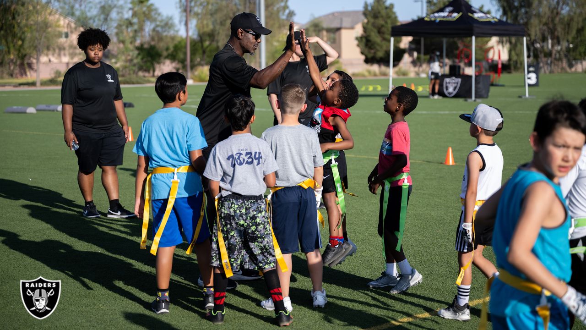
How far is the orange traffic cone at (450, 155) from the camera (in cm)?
1110.2
